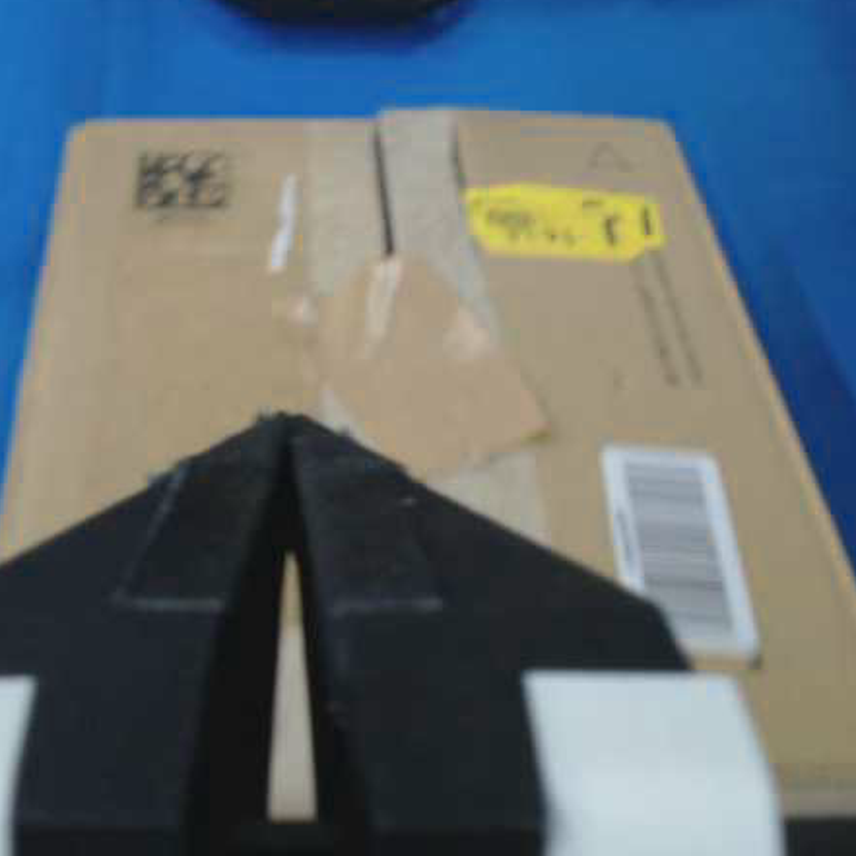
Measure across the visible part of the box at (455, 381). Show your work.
Physical size ≈ 22.8 cm
Endpoints: (49, 252), (822, 499)
Size in the image = √((822 − 49)² + (499 − 252)²) = 812 px
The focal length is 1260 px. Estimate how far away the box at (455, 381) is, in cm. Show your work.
Distance from the camera = focal length × physical size ÷ size in the image = 1260 × 22.8 ÷ 812 = 35.4 cm
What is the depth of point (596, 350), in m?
0.35
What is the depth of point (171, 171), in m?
0.41
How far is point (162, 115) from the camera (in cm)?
61.9
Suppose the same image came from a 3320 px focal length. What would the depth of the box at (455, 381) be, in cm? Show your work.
Distance from the camera = focal length × physical size ÷ size in the image = 3320 × 22.8 ÷ 812 = 93.2 cm
